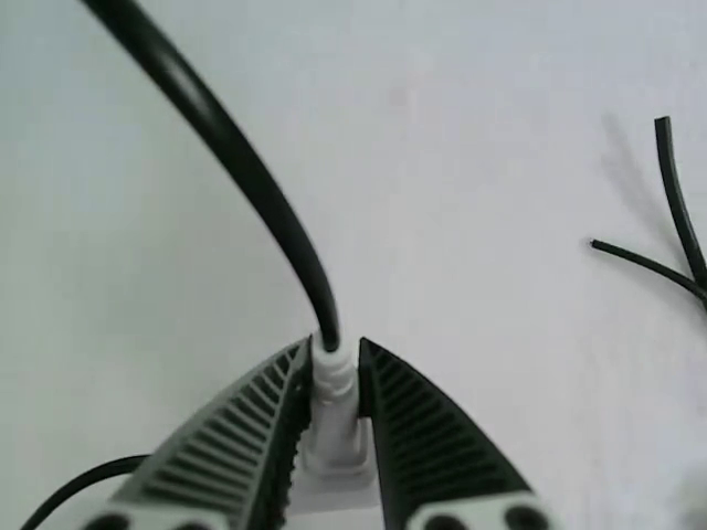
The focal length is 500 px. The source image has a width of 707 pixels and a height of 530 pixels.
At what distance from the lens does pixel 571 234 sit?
0.20m

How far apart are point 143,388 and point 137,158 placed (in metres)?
0.12

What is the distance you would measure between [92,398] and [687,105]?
312mm

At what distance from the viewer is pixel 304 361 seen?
4.64 inches

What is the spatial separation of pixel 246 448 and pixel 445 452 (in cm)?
3.7

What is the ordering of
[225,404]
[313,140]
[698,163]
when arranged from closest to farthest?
[225,404] < [698,163] < [313,140]

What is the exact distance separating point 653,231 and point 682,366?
51 mm

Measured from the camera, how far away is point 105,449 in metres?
0.27

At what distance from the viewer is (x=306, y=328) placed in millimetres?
234

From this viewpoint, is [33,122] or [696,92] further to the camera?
[33,122]

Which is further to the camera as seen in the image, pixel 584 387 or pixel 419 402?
pixel 584 387

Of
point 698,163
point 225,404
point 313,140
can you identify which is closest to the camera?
point 225,404

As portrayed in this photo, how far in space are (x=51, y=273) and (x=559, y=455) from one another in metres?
0.28

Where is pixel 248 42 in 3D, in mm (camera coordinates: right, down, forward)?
(-52, -110, 249)

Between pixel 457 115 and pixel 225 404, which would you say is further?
pixel 457 115

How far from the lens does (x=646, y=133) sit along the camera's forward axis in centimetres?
19.1

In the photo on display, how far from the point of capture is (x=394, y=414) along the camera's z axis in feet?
0.34

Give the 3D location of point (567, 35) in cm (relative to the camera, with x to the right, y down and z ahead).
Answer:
(8.6, -9.1, 20.1)

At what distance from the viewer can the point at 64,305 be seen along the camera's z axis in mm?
283

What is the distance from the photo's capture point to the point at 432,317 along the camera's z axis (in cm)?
21.5

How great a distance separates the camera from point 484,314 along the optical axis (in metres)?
0.21

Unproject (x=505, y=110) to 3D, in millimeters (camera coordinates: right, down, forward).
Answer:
(64, -63, 208)

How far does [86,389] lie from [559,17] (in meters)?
0.29
